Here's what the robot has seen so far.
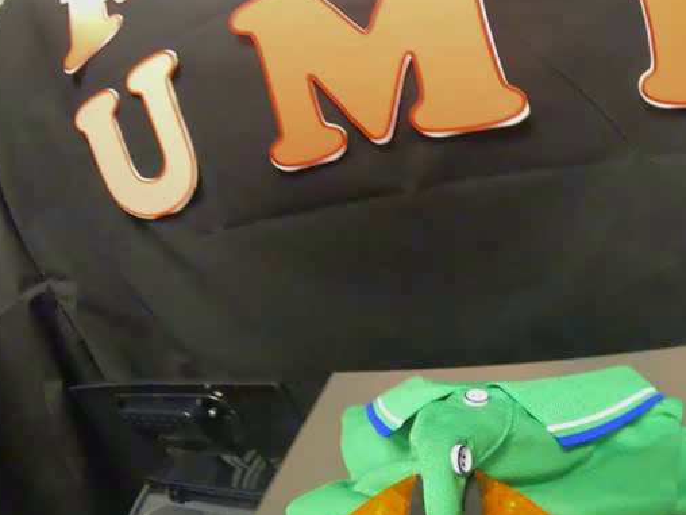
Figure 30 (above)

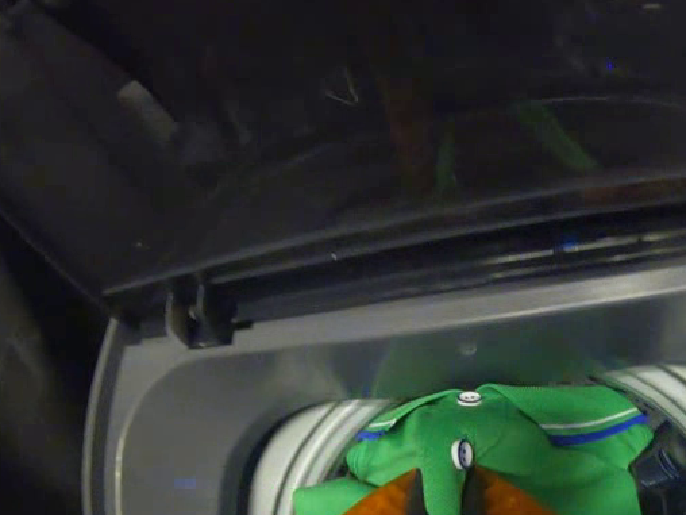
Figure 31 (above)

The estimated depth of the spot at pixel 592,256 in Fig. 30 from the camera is 58 centimetres.
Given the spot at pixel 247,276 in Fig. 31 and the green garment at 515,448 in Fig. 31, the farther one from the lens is the spot at pixel 247,276 in Fig. 31.
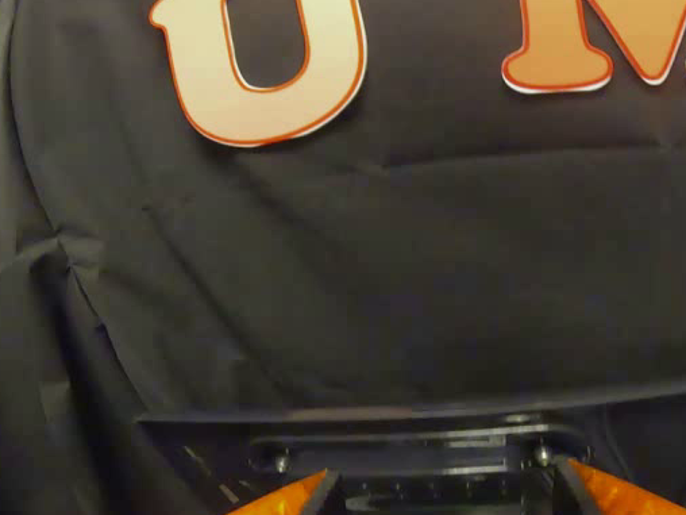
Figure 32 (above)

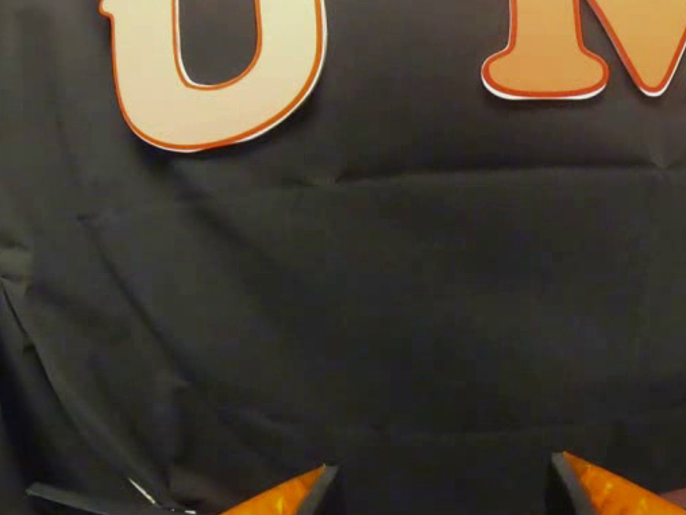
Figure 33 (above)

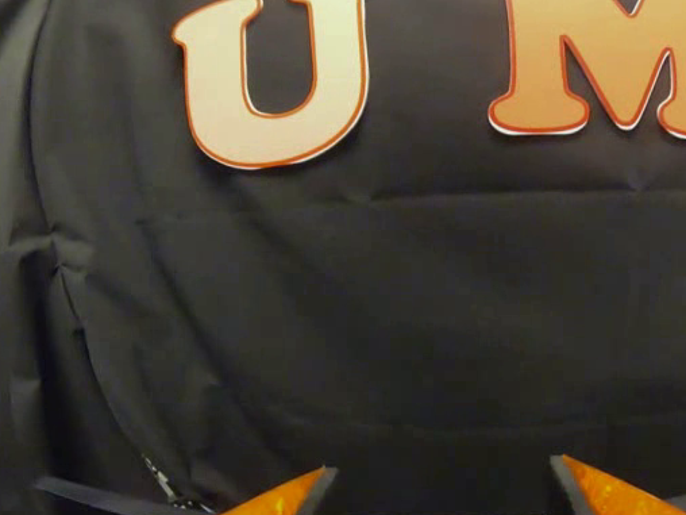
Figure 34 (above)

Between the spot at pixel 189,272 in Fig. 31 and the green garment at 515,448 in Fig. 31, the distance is 18 centimetres.
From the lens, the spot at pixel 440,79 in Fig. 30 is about 54 centimetres away.
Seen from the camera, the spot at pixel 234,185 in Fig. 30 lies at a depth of 71 centimetres.
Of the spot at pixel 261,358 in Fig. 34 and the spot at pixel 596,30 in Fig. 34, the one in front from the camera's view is the spot at pixel 596,30 in Fig. 34.
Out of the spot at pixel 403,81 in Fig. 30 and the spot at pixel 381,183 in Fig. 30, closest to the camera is the spot at pixel 403,81 in Fig. 30.
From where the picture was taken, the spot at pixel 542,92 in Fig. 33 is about 35 centimetres away.
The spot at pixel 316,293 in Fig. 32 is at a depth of 62 centimetres.
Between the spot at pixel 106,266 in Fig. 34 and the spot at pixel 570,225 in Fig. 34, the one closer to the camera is the spot at pixel 570,225 in Fig. 34.
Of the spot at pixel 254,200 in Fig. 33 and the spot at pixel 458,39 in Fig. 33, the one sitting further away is the spot at pixel 254,200 in Fig. 33.
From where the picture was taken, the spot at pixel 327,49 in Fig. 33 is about 38 centimetres away.
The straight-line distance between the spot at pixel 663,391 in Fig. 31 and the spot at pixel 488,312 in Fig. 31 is 11 centimetres.
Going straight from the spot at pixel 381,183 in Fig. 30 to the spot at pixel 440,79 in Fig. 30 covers 20 centimetres.
